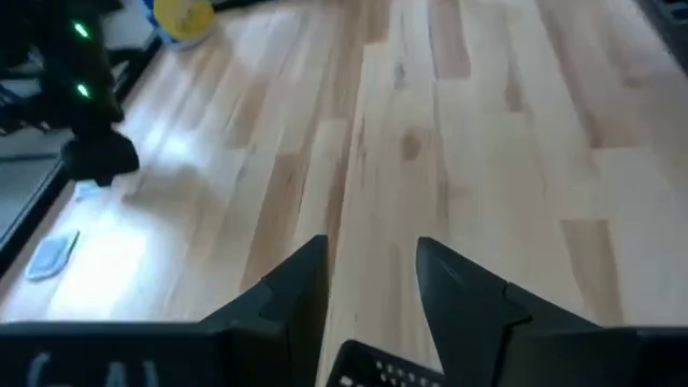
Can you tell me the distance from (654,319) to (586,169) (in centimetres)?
12.5

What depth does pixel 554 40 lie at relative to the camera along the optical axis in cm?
39.2

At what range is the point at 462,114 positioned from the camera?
363mm

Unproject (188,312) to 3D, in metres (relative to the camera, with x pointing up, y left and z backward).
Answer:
(-0.104, 0.144, -0.315)

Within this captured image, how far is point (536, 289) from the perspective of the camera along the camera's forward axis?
24.9 cm

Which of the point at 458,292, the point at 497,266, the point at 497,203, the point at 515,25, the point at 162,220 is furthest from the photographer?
the point at 515,25

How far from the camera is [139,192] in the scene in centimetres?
42.9

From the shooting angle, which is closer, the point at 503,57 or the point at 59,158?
the point at 503,57

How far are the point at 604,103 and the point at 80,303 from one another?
0.56 metres

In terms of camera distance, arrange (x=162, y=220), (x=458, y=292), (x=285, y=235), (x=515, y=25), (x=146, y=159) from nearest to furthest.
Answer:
(x=458, y=292) < (x=285, y=235) < (x=162, y=220) < (x=515, y=25) < (x=146, y=159)

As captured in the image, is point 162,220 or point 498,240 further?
point 162,220

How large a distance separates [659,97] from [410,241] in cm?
26.4

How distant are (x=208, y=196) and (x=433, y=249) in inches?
13.78

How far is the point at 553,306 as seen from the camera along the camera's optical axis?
0.214ft

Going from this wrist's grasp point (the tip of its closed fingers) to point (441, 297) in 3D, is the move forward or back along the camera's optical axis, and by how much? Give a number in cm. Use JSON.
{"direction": "back", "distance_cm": 2.2}

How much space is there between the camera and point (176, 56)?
62.0 cm

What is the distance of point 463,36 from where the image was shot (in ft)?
1.44

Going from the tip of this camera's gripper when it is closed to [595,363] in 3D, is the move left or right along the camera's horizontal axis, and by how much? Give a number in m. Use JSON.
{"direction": "right", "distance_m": 0.020}

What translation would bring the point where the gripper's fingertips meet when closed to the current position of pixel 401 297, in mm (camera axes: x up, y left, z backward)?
(-59, -33, -163)

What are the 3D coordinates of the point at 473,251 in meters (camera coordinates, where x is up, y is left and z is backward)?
(-0.043, -0.102, -0.279)

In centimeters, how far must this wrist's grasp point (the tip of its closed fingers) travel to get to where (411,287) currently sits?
17.8

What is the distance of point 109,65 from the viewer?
350 mm

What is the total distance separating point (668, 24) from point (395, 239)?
0.37m

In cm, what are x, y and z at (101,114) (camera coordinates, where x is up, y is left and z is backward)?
(8.7, 25.5, -35.8)

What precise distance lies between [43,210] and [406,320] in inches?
19.27

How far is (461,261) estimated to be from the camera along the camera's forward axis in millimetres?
87

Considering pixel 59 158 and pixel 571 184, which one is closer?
pixel 571 184
